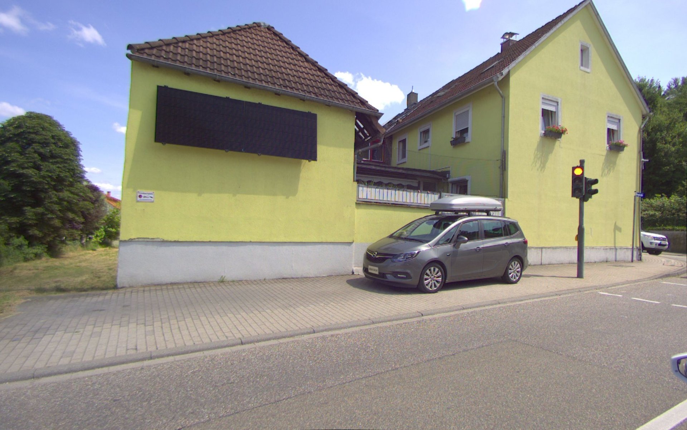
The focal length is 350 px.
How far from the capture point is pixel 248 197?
799 cm

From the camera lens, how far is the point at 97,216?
4047cm

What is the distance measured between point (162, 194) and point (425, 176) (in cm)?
1090

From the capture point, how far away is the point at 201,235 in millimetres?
7580

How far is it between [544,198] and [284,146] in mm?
9676

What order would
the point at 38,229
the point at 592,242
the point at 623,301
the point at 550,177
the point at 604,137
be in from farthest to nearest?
the point at 38,229
the point at 604,137
the point at 592,242
the point at 550,177
the point at 623,301

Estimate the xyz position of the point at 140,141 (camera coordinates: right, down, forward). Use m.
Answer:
(-4.13, -1.47, 7.07)

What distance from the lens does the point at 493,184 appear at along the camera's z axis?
1226 cm

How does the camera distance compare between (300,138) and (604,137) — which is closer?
(300,138)

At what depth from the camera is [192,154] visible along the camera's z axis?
7517mm

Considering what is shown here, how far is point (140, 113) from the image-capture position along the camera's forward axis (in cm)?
709

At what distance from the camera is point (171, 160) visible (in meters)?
7.30

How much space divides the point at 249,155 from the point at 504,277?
22.4ft

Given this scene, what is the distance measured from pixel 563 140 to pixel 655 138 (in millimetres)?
30134

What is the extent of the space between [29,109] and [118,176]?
3345 centimetres

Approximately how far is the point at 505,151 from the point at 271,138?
8.00 metres

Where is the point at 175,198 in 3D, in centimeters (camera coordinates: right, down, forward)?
(-356, -38, 735)

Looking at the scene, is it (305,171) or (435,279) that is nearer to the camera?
(435,279)

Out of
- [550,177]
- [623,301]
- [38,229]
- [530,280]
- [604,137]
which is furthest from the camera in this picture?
[38,229]

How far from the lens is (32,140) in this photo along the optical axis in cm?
2930

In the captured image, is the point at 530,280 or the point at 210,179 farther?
the point at 530,280

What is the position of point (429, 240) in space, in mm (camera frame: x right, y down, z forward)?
(1800, 478, 7566)

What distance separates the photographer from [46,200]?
96.0 feet
